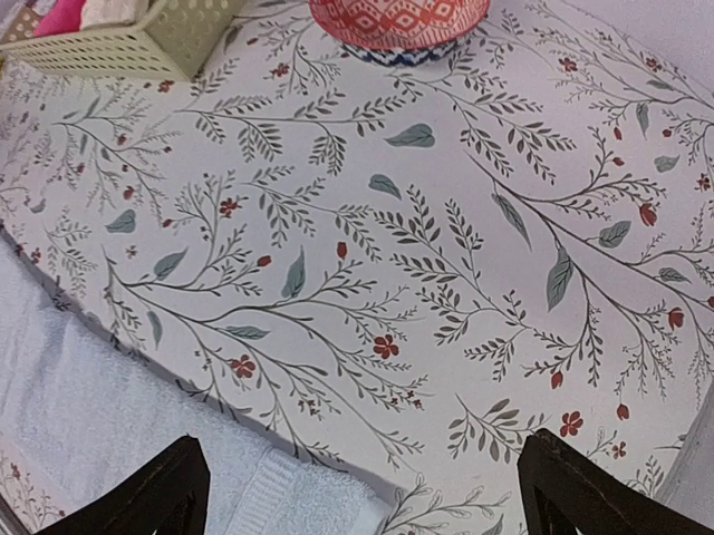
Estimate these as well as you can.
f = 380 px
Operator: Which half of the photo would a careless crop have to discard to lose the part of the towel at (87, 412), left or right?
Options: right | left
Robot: left
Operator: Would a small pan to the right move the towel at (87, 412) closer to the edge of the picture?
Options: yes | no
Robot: yes
